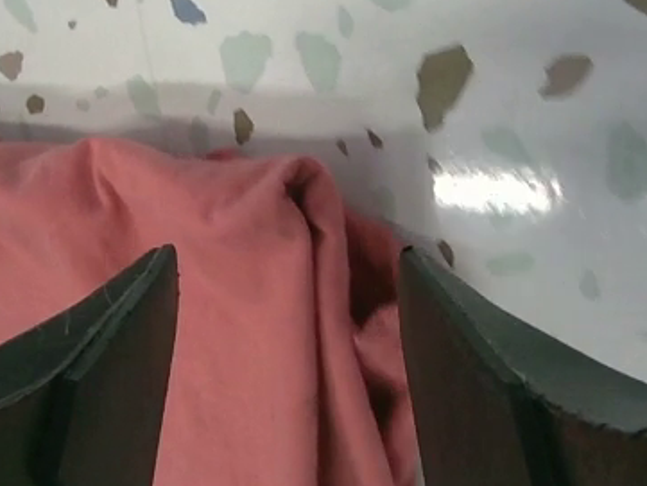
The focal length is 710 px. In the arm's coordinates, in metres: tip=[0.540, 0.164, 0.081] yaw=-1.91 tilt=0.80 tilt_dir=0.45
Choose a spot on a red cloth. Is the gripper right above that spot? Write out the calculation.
Red cloth: at (287, 452)
Where the gripper would land: (427, 176)
Error right in the image ≈ -0.020 m
Error up in the image ≈ -0.079 m
Image right, in the arm's axes = (cos(yaw), sin(yaw)) = (cos(-1.91), sin(-1.91)) = (-0.333, -0.943)
Image up, in the arm's axes = (-sin(yaw), cos(yaw)) = (0.943, -0.333)
Move = error right * image right + error up * image up = -0.020 * (-0.333, -0.943) + (-0.079) * (0.943, -0.333) = (-0.068, 0.045) m
Goal = tip + move = (0.540, 0.164) + (-0.068, 0.045) = (0.472, 0.209) m
Distance to move = sqrt((-0.068)^2 + 0.045^2) = 0.082 m
Lined up (within 0.02 m)? 0.082 >= 0.02, so no
